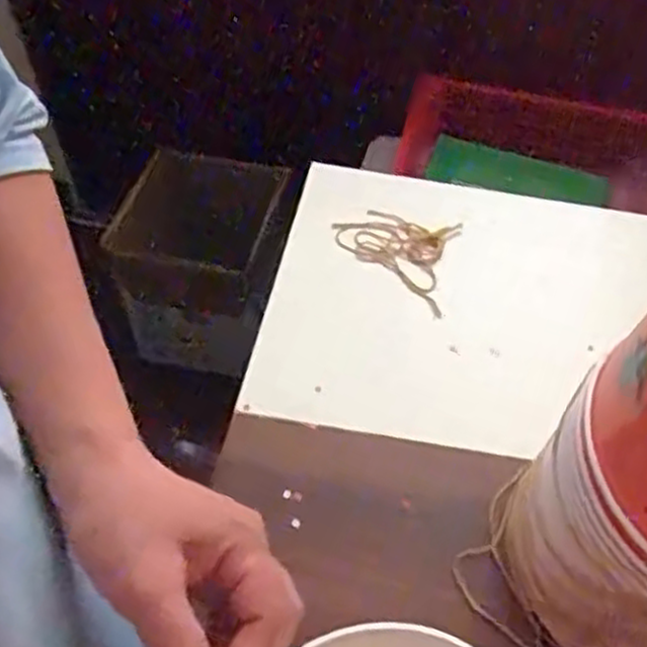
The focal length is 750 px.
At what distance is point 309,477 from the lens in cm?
56.8

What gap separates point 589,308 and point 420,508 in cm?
23.0

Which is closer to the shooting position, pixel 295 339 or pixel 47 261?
pixel 47 261

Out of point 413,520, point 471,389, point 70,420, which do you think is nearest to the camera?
point 70,420

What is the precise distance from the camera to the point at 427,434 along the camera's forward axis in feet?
1.912

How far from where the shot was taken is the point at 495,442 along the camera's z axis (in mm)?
575

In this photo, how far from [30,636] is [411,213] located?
1.618 feet

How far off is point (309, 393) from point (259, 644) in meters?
0.285

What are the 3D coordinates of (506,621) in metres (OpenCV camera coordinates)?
(0.122, 0.194, 0.506)

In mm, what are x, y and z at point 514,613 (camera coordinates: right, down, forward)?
(127, 189, 505)

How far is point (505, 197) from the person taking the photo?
734 mm

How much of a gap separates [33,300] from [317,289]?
33.0 cm

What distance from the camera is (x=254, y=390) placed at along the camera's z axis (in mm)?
604

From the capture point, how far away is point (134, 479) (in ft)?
1.129

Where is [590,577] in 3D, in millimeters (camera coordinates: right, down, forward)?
(147, 139, 415)

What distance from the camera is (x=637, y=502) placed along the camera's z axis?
1.154 feet

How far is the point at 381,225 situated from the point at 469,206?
101 mm

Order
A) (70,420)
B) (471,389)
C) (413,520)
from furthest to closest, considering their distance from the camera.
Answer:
1. (471,389)
2. (413,520)
3. (70,420)

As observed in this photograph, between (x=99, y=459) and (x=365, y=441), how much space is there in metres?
0.273

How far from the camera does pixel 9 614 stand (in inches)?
11.69

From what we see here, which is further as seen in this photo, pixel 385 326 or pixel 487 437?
pixel 385 326

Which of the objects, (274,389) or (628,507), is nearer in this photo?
(628,507)

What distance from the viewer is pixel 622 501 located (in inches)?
14.28
